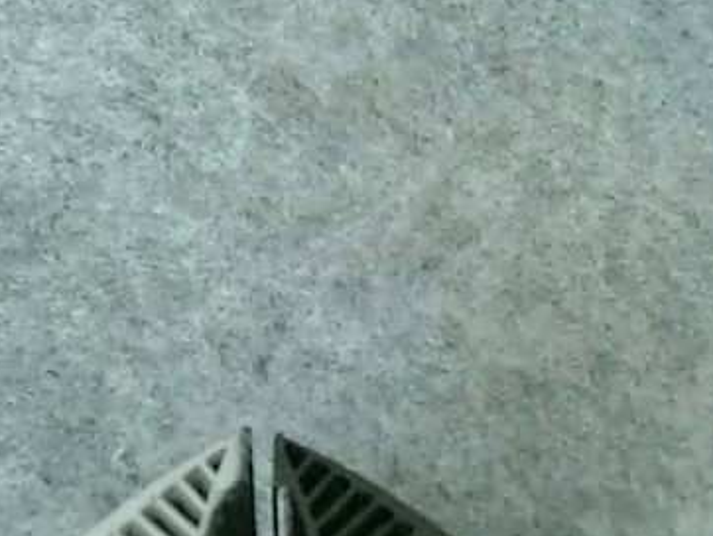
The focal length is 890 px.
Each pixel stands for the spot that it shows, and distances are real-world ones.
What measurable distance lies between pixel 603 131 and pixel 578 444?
0.254ft

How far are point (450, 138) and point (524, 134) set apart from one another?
19 mm

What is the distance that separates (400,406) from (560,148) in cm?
7.6

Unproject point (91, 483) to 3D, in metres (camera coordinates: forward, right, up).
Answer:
(0.163, -0.049, -0.040)

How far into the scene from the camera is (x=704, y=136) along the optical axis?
0.221m

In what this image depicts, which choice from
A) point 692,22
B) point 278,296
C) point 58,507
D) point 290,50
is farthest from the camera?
point 692,22

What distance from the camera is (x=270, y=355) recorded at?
0.178 metres

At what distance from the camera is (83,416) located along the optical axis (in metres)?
0.167

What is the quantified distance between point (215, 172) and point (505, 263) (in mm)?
66

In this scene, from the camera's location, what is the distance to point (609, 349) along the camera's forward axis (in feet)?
0.639

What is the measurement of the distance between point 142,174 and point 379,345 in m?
0.061

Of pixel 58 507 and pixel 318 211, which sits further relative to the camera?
pixel 318 211

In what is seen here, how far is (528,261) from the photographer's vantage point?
0.652 feet

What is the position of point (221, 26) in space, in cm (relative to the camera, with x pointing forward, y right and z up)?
(20.5, -3.0, 5.4)

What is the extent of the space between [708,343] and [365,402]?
81mm

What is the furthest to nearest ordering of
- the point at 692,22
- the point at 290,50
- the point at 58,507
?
the point at 692,22 > the point at 290,50 > the point at 58,507

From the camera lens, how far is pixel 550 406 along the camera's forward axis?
18.7 cm

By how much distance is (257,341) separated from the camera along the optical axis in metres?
0.179

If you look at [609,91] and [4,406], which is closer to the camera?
[4,406]

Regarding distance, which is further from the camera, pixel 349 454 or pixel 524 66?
pixel 524 66

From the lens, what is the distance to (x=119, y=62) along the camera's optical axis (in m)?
0.196

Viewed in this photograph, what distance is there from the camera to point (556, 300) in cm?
19.6

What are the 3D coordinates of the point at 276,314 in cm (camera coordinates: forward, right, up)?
(18.2, -1.6, -1.0)
